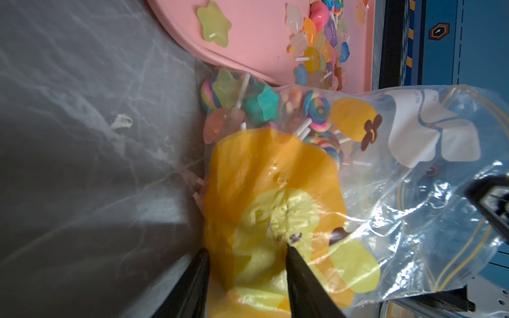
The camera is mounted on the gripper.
<question>can u tell if the ziploc bag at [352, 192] is left or right of gripper
A. left B. right</question>
<answer>B</answer>
<question>What's the planar correction from the current tool axis to the pink tray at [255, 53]?
A. 0.5cm right; 9.2cm up B. 0.5cm right; 9.2cm down</question>
<answer>A</answer>
<question>how far forward must the claw go to be level with the ziploc bag</question>
<answer>1.8cm</answer>
<question>Would the hand remain short of the pink tray following a 5.3cm forward move along its axis?
A. No B. Yes</question>
<answer>B</answer>
